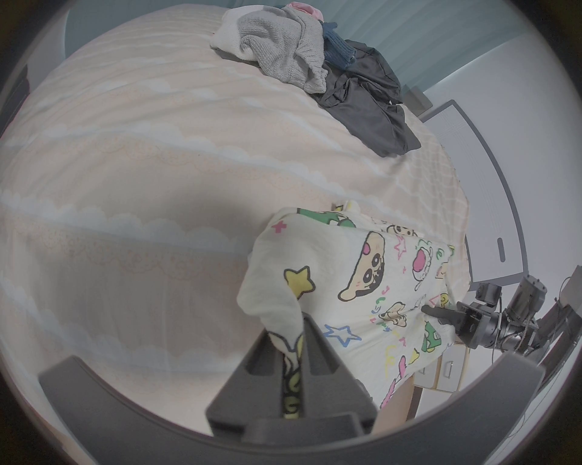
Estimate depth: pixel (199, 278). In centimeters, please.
8.7 cm.

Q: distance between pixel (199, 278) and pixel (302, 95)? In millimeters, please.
279 mm.

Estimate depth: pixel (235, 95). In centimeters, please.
13.5 cm.

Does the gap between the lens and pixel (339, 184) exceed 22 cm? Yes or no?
No.

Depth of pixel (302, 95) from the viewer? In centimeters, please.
19.8 cm.

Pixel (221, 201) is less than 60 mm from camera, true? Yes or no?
No.

